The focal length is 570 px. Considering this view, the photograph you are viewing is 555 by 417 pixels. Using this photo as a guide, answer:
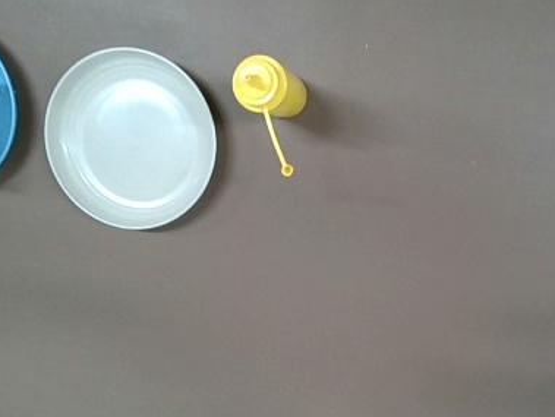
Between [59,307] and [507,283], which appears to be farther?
[59,307]

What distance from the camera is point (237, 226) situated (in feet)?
2.19

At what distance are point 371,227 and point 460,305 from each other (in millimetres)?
136

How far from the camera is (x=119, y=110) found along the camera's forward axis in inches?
26.33

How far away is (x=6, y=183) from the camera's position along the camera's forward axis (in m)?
0.72

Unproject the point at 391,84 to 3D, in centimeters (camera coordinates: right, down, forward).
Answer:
(12.3, -13.3, 61.2)

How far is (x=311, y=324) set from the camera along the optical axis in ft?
2.18

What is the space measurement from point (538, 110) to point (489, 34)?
3.72 inches

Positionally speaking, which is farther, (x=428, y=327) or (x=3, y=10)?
(x=3, y=10)

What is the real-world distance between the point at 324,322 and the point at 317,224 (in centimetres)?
11.8

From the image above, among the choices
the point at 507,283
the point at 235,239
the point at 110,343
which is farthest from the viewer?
the point at 110,343

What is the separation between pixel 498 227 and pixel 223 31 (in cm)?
37.1

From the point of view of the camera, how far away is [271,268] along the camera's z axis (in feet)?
2.18

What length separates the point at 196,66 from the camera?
65.3 centimetres

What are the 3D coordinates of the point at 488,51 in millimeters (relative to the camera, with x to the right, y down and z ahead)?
(221, -164, 589)

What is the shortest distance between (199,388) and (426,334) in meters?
0.29

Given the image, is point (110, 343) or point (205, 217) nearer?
point (205, 217)

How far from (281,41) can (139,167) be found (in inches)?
8.45

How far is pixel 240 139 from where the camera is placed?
2.142 ft

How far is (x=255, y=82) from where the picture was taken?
1.616ft

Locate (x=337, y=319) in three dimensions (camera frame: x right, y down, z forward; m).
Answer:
(0.071, 0.131, 0.657)

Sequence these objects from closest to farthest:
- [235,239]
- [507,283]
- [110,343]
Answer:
[507,283]
[235,239]
[110,343]

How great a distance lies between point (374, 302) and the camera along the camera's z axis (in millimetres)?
646
